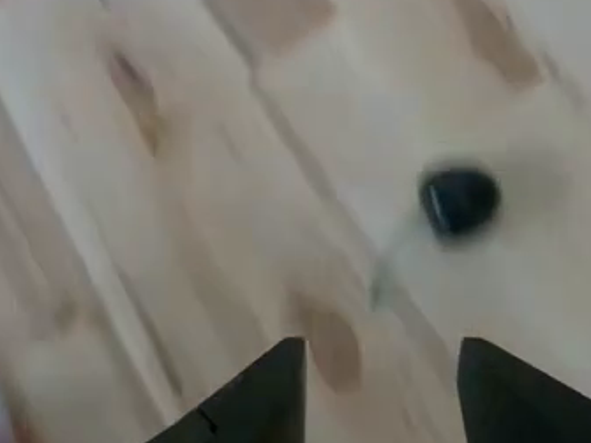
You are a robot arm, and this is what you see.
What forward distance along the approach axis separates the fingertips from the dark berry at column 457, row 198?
9.0 centimetres
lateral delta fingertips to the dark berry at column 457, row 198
2.8 centimetres right
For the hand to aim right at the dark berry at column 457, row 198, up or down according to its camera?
up
